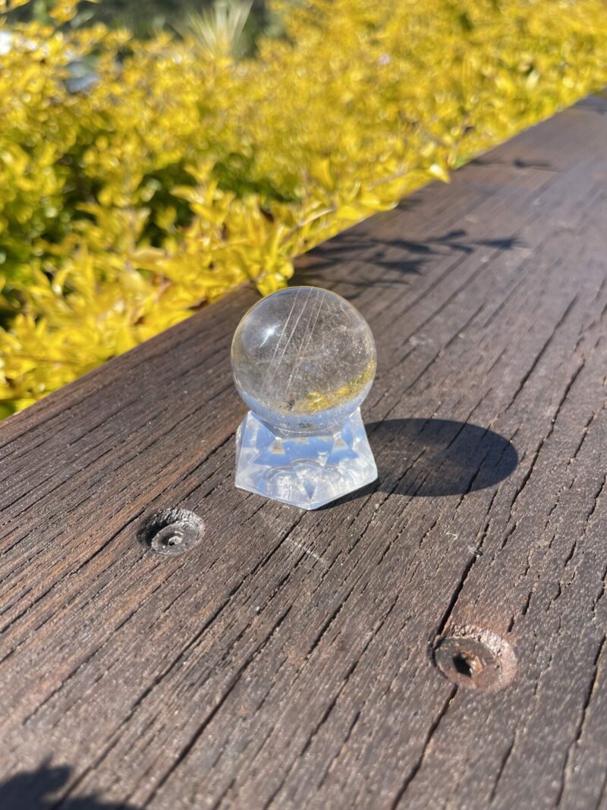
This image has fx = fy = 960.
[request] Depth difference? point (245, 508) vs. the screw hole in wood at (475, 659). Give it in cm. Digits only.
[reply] 2.5
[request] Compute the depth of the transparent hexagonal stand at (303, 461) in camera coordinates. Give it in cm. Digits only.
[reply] 17.4
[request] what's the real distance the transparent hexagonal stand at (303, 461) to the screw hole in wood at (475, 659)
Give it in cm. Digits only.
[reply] 4.9
